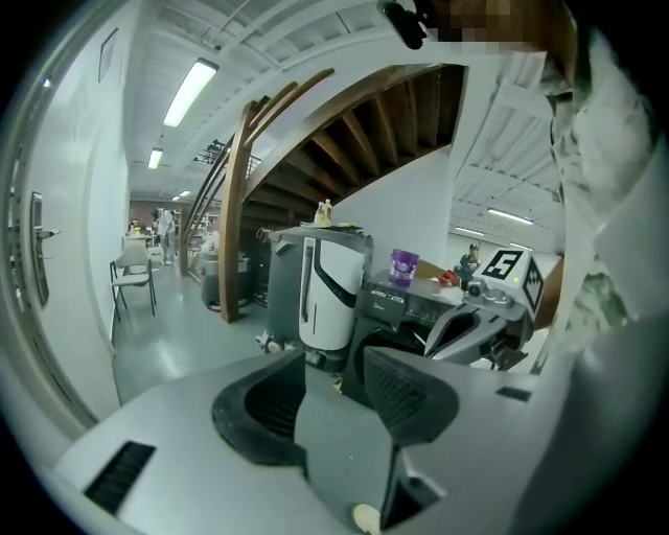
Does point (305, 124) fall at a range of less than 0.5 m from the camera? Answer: No
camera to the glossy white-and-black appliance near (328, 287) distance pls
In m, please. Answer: ~1.068 m
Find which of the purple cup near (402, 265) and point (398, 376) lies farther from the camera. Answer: The purple cup near (402, 265)
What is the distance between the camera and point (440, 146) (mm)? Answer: ~1632 mm
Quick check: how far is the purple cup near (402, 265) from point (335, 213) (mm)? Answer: ~1839 mm
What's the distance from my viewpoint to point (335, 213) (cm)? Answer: ~247.0 cm
